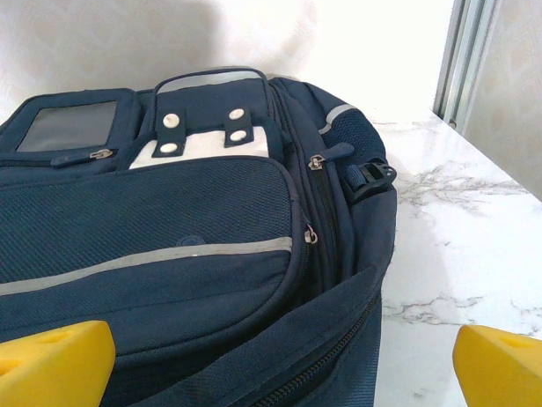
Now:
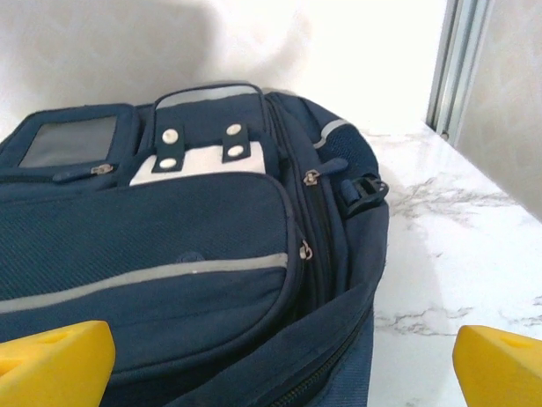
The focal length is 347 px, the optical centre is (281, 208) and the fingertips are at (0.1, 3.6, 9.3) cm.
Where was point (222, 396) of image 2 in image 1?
[222, 382]
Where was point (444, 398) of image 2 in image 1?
[455, 388]
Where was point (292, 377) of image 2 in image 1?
[298, 363]
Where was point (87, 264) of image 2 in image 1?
[84, 248]
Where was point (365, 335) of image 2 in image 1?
[373, 322]
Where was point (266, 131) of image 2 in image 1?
[269, 116]
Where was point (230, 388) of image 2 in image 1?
[232, 374]
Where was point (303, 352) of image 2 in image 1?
[309, 337]
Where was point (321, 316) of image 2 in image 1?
[327, 301]
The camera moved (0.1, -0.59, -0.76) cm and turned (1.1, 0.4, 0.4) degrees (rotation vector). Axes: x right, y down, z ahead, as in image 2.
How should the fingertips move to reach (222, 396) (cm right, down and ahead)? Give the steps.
Same point in image 1: (222, 382)
Lens distortion: small
With the camera's turn undone = (222, 382) rotated by (-1.1, -0.4, -0.4) degrees = (220, 391)
Shift in y = 391 - 396 = -5 px, too small to triangulate
Estimated depth ≈ 10.8 cm
Right of the camera = (x - centre x) · depth / focal length = (222 - 281) · 10.8 / 347 = -1.8 cm
Down from the camera = (y - centre y) · depth / focal length = (396 - 208) · 10.8 / 347 = 5.9 cm
Offset = (right, down, depth) - fingertips = (-1.8, 5.9, 10.8) - (0.1, 3.6, 9.3) = (-1.9, 2.3, 1.5) cm
If I closed now, would that point be between the fingertips? no
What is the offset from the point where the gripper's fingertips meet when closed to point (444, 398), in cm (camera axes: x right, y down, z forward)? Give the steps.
Same point in image 1: (455, 388)
Lens distortion: small, but the shift is too small to rely on once the turn is undone
Estimated depth ≈ 18.1 cm
Right of the camera = (x - centre x) · depth / focal length = (444 - 281) · 18.1 / 347 = 8.5 cm
Down from the camera = (y - centre y) · depth / focal length = (398 - 208) · 18.1 / 347 = 9.9 cm
Offset = (right, down, depth) - fingertips = (8.5, 9.9, 18.1) - (0.1, 3.6, 9.3) = (8.4, 6.3, 8.8) cm
If I closed now, would that point be between the fingertips? no
